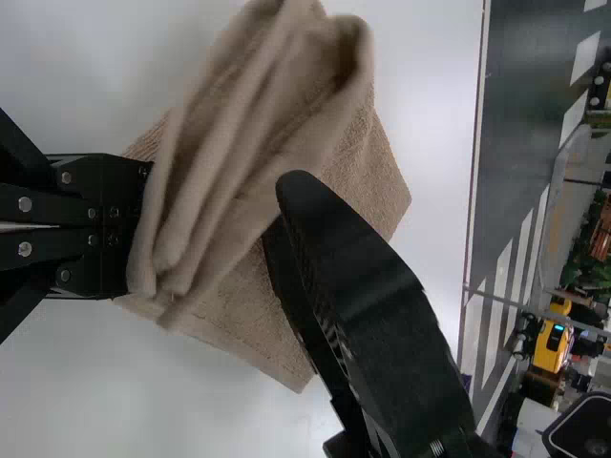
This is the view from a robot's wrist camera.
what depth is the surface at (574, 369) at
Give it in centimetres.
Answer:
891.8 centimetres
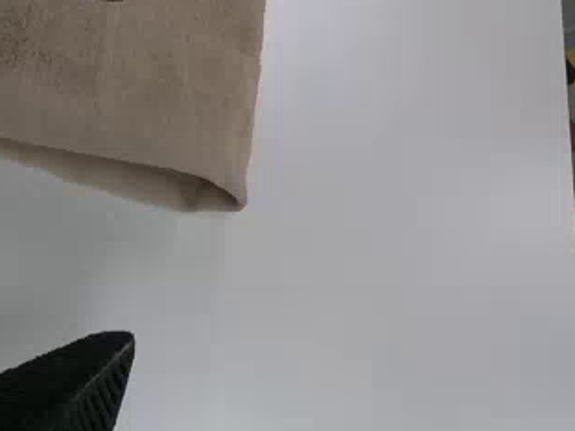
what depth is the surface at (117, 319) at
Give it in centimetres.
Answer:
28.7 centimetres
